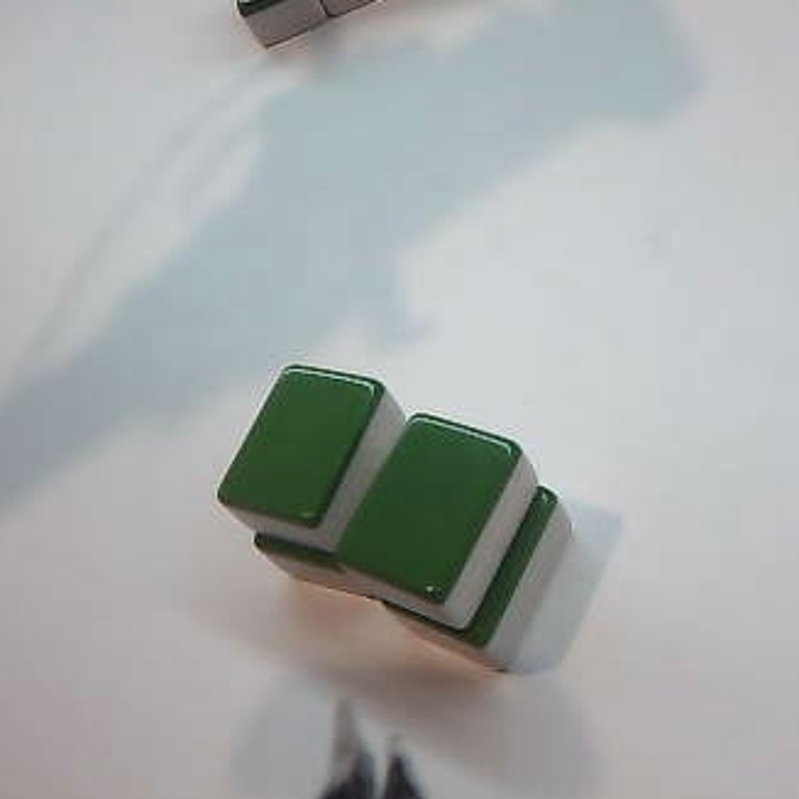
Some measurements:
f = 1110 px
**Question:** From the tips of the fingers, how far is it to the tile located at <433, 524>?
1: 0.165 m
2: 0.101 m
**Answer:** 1

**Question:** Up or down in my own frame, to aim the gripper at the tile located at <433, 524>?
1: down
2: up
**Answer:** 1

